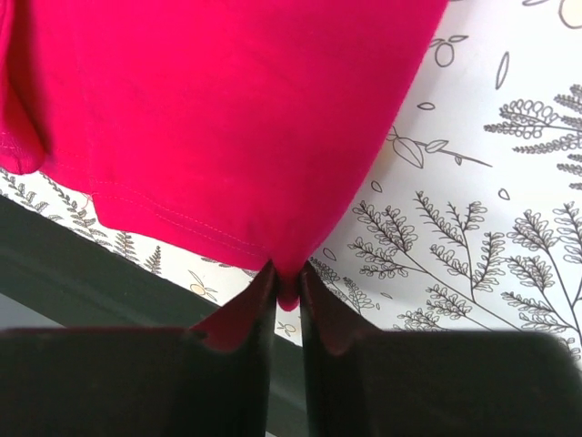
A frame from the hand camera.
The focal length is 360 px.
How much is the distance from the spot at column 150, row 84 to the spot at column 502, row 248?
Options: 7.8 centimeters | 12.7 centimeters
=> 12.7 centimeters
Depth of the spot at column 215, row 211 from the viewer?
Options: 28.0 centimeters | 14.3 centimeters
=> 14.3 centimeters
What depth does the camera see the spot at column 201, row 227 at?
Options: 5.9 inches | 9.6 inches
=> 5.9 inches
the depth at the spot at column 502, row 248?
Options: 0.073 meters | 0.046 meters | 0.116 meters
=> 0.116 meters
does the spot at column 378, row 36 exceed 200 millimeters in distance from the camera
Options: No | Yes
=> No
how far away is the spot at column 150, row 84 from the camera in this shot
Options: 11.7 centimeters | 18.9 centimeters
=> 11.7 centimeters
